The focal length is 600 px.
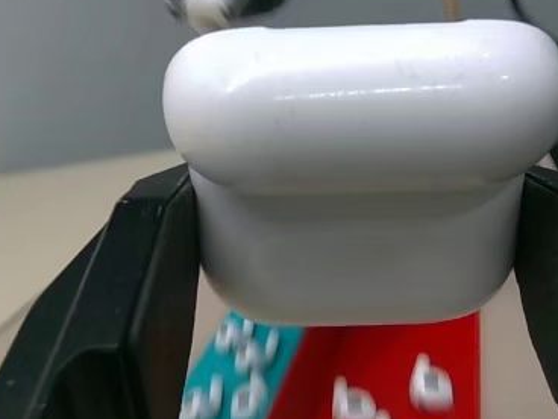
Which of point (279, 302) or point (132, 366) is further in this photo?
point (279, 302)

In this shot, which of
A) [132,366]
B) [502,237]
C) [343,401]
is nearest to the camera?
[132,366]

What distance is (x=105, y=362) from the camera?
6.2 centimetres

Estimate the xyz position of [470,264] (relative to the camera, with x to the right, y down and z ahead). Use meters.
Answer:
(0.028, 0.008, 0.087)

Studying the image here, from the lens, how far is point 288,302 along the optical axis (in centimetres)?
9.3

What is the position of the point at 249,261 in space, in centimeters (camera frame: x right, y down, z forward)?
(-0.4, 0.8, 9.0)

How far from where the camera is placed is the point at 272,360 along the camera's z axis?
305mm

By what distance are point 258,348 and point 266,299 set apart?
22.3 cm

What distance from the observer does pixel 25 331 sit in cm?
6.4

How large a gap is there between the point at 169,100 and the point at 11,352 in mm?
34

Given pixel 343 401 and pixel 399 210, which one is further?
pixel 343 401

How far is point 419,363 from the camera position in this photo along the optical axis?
269 millimetres

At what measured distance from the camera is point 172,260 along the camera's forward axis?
0.079m

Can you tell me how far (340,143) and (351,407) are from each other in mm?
204

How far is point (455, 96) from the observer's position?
69 millimetres

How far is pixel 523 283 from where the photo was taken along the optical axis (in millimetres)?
90

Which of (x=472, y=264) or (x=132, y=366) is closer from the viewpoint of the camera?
(x=132, y=366)

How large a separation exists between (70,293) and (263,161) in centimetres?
2.7

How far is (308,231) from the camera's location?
8.7 cm

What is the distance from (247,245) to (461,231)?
0.031 meters

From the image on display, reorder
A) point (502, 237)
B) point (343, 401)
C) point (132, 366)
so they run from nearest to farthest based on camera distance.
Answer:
point (132, 366), point (502, 237), point (343, 401)

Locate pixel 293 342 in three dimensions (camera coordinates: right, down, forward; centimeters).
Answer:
(0.8, 6.8, 31.8)
